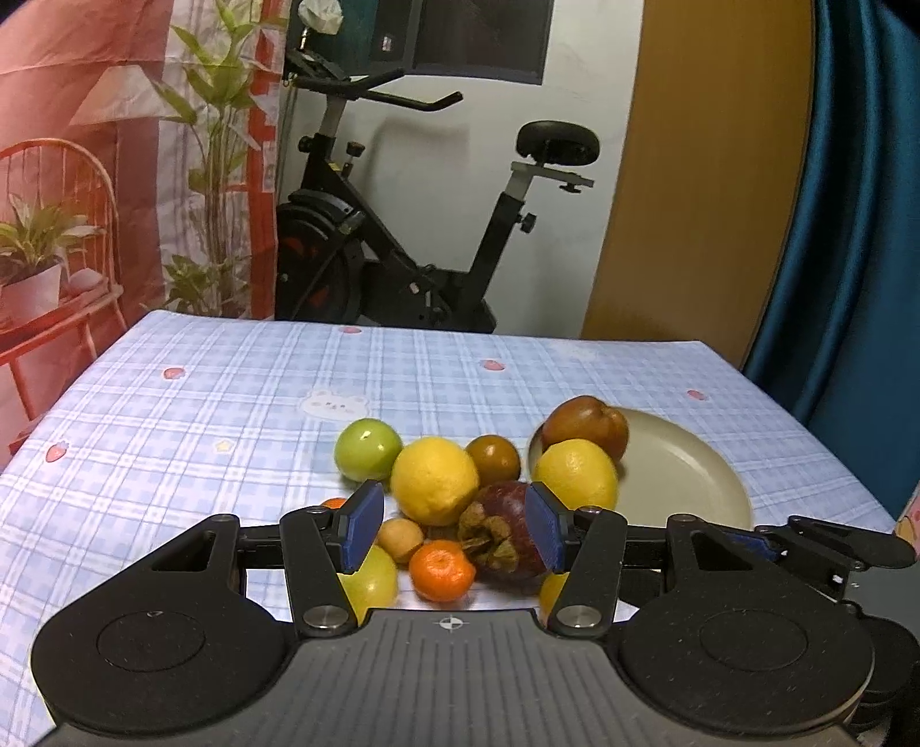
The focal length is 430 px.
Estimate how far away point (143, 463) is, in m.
0.272
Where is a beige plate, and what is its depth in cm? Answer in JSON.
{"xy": [669, 470], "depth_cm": 33.7}
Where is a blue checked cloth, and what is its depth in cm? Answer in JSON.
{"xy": [196, 418], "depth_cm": 33.1}
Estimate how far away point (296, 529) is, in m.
0.089
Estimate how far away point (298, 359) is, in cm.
43.9
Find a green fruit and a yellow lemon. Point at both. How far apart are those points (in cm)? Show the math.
Green fruit: at (368, 447), depth ≈ 28.0 cm
Yellow lemon: at (436, 478), depth ≈ 25.0 cm
Offset across the image ≈ 4.8 cm
Depth offset = 28.0 − 25.0 = 3.0 cm
Straight-line distance = √(offset across the image² + depth offset²) = √(4.8² + 3.0²) = 5.7 cm
